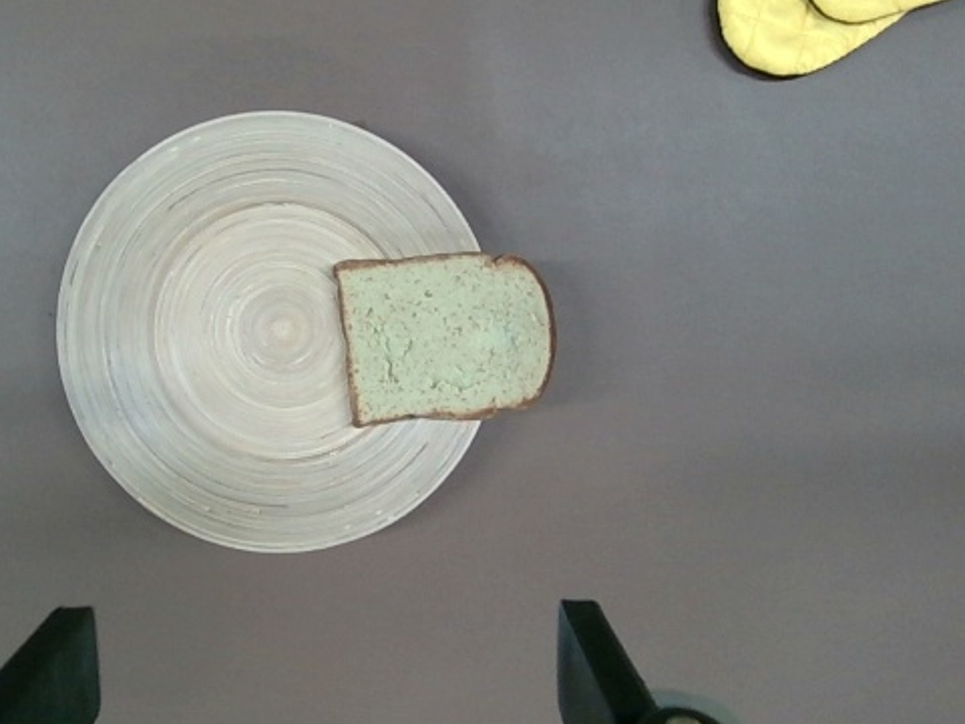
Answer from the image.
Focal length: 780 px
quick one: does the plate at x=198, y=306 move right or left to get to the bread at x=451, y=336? right
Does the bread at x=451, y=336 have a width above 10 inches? No.
